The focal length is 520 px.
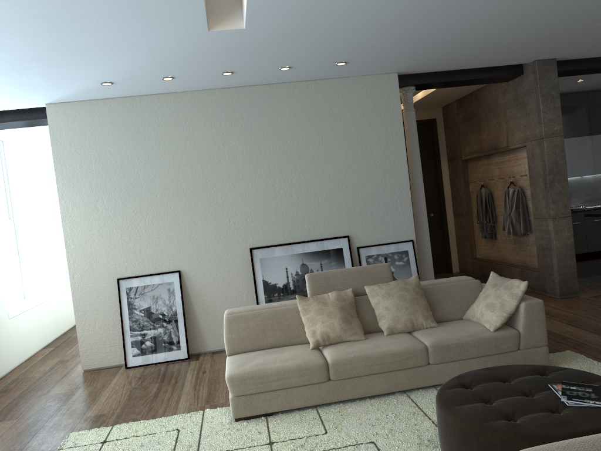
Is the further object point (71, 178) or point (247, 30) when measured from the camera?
point (71, 178)

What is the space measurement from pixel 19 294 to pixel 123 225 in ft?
9.35

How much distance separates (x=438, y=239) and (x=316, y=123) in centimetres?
435

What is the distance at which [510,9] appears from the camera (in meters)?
4.39

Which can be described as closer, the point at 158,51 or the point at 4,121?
the point at 158,51

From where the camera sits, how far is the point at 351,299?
4.54m

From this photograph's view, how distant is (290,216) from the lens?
240 inches

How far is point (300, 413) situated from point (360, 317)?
1021mm

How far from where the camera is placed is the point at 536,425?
2.55m

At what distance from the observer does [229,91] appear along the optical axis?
5.97 meters

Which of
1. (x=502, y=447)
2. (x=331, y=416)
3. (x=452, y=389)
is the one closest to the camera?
(x=502, y=447)

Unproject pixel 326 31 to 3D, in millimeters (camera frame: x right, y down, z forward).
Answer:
(221, -1641, 4402)

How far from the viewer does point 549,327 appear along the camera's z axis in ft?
17.7

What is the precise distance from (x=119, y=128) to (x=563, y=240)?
553cm

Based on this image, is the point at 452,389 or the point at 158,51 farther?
the point at 158,51

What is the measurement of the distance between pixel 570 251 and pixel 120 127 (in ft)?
18.6

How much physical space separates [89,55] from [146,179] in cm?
180

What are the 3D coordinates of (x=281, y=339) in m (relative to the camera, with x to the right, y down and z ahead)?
(-0.16, 0.97, 4.42)

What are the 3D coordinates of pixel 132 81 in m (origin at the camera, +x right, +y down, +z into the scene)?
(-1.70, -1.45, 5.25)

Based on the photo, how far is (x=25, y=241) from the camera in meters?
7.67

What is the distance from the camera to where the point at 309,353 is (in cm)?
412

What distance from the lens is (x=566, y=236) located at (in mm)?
6544

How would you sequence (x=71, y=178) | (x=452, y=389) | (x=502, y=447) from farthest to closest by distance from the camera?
(x=71, y=178)
(x=452, y=389)
(x=502, y=447)
